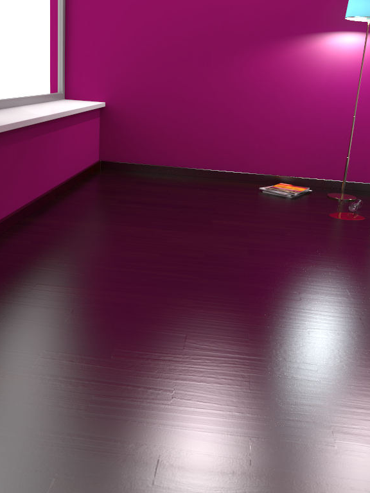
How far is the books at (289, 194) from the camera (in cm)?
404.2
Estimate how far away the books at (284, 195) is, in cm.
404.0
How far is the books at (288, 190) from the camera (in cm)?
403.2
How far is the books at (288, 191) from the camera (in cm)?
404.0
